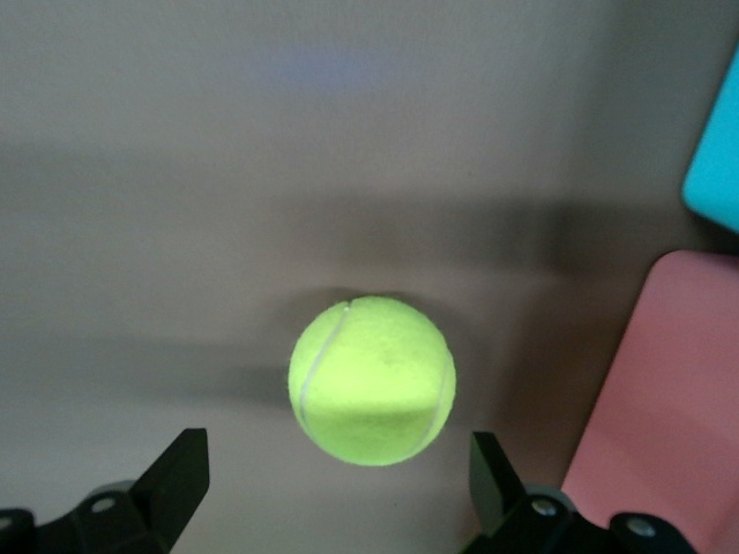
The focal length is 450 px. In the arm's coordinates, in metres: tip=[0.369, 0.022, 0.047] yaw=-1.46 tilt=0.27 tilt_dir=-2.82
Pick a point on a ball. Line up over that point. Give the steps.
Ball: pixel (372, 379)
Spot straight below the gripper: (342, 441)
Offset right in the image ≈ 0.011 m
Offset up in the image ≈ 0.029 m
Image right, in the arm's axes = (cos(yaw), sin(yaw)) = (cos(-1.46), sin(-1.46)) = (0.111, -0.994)
Image up, in the arm's axes = (-sin(yaw), cos(yaw)) = (0.994, 0.111)
Move = offset right · image right + offset up · image up = 0.011 · (0.111, -0.994) + 0.029 · (0.994, 0.111) = (0.030, -0.008) m
New position = tip + move = (0.369, 0.022) + (0.030, -0.008) = (0.399, 0.014) m
Length of the move = √(0.030² + (-0.008)²) = 0.031 m
Lined up before the move (within 0.02 m)? 0.031 ≥ 0.02, so no
